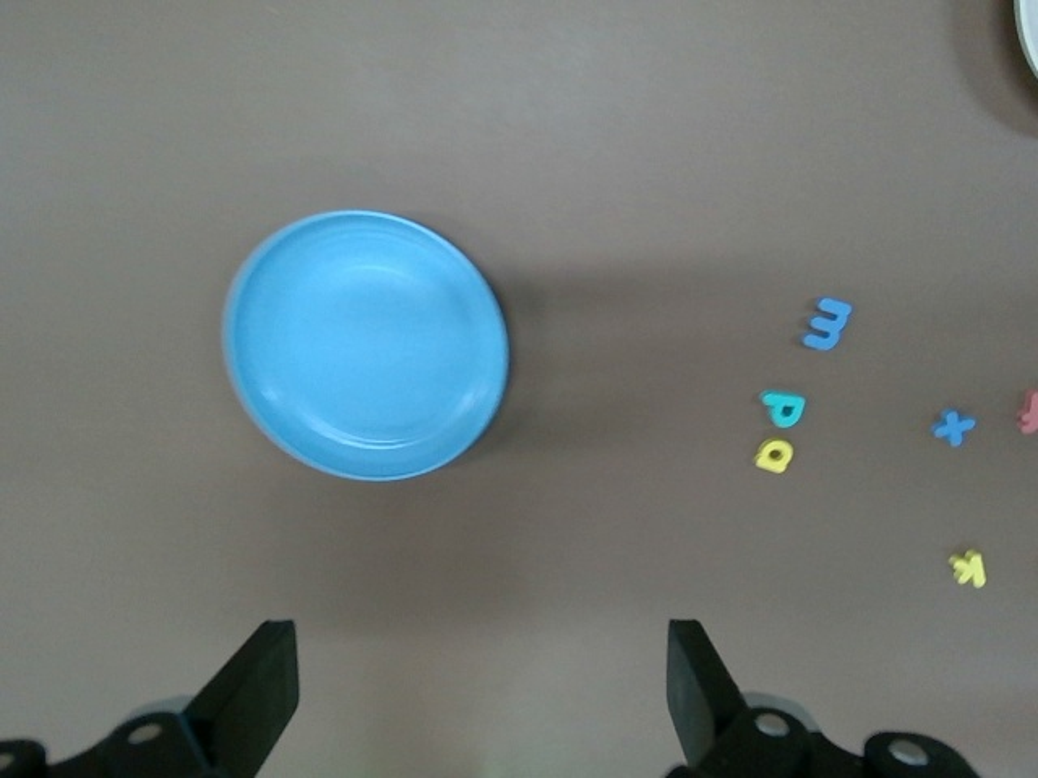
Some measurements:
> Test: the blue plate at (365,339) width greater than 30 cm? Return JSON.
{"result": false}
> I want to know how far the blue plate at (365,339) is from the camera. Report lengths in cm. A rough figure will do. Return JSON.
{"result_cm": 46}
